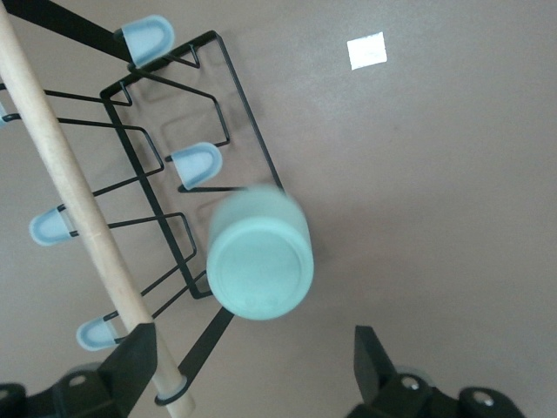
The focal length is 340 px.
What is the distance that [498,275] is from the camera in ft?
1.00

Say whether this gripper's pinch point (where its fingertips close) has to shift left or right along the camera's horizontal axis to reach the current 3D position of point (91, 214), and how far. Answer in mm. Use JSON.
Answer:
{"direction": "left", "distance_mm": 82}

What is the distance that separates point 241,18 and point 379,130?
159mm

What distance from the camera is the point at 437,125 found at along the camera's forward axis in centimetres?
29.1

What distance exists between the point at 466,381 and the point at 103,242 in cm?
35.3

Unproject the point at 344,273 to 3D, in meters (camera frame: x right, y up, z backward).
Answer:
(0.062, -0.061, -0.330)

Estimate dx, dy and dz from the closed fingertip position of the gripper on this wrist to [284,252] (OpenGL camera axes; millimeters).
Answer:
(13, 36, -26)

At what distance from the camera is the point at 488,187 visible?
293mm

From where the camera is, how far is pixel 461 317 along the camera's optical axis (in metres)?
0.32

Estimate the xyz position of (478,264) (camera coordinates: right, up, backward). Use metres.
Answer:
(0.181, -0.049, -0.307)

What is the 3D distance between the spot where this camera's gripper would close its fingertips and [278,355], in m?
0.22

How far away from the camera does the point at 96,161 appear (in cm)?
35.2

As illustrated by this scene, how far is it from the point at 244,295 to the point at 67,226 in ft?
0.35

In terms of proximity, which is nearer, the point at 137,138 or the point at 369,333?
the point at 369,333

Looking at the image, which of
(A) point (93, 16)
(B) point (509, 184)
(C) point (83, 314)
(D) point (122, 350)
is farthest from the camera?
(C) point (83, 314)

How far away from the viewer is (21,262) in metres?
0.39

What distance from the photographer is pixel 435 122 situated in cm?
29.0

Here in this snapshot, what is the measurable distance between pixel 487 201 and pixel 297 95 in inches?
7.64

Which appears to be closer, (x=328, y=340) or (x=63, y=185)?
(x=63, y=185)

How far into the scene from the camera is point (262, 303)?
20.1 cm

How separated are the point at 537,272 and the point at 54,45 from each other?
0.51 meters

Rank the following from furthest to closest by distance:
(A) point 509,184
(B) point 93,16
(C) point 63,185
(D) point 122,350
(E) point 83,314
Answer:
(E) point 83,314
(B) point 93,16
(A) point 509,184
(C) point 63,185
(D) point 122,350

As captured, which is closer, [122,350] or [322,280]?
[122,350]

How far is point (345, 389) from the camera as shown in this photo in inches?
13.92

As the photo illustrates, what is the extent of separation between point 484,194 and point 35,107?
1.073 feet

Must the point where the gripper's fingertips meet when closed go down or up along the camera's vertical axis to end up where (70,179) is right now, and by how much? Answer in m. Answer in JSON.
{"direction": "up", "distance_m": 0.074}

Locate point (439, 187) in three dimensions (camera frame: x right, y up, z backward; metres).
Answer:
(0.142, 0.020, -0.300)
